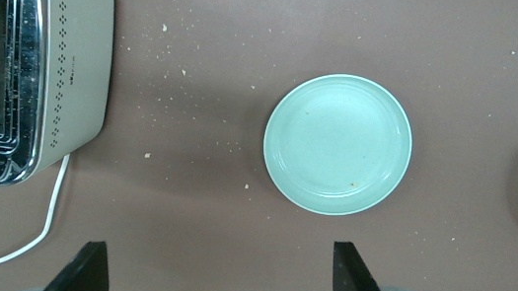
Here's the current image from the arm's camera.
Prompt: Before grasping the toaster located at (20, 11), does the gripper need to go left? Return a boolean.
Response: True

Prompt: How far away is the round blue plate located at (337, 134) from the hand's fingertips (centimetres)? Number only.
Response: 39.5

Prompt: What is the projected distance from the fingertips to the toaster along the approach direction (centimetres)? Number only.
Response: 19.2

